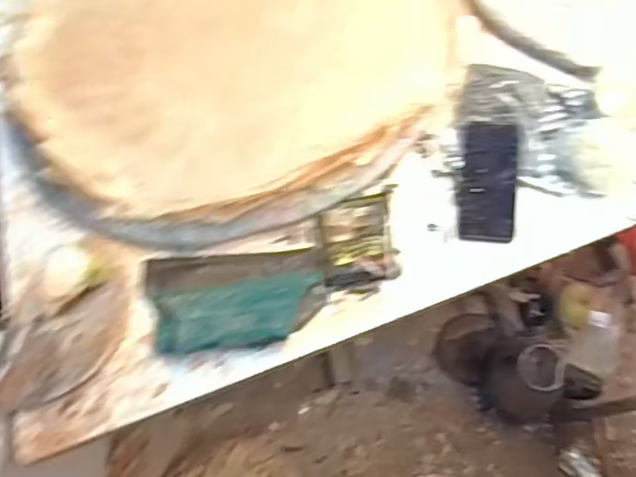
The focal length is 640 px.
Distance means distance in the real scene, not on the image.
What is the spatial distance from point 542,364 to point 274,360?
606 mm

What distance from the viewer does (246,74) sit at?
2.958 ft

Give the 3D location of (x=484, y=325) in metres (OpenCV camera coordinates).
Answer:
(0.366, 0.191, 1.376)

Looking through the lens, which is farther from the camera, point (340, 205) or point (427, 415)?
point (427, 415)

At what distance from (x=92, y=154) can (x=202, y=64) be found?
0.19 m

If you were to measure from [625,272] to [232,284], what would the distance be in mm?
923

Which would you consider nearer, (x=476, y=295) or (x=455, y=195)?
(x=455, y=195)

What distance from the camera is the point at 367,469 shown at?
1330mm

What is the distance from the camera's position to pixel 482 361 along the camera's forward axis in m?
1.31

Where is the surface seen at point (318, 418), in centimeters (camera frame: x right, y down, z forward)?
(0.9, 37.2, 137.5)

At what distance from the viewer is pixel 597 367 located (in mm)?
1276

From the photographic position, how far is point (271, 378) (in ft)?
4.76

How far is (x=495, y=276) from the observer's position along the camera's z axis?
0.74 m

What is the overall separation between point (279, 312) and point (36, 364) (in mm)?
274

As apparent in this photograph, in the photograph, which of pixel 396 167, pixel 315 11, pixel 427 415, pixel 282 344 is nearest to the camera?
pixel 282 344

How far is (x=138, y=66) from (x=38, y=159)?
18.0 cm

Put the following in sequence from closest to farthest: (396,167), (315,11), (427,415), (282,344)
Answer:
(282,344) → (396,167) → (315,11) → (427,415)

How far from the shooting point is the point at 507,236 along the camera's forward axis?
75.0 cm

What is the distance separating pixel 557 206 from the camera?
0.76 metres

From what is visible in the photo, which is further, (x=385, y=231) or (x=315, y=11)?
(x=315, y=11)

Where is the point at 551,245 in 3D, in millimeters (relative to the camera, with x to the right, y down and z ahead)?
(280, 9, 735)

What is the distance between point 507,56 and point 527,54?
31 mm

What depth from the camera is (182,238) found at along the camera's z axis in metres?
0.81
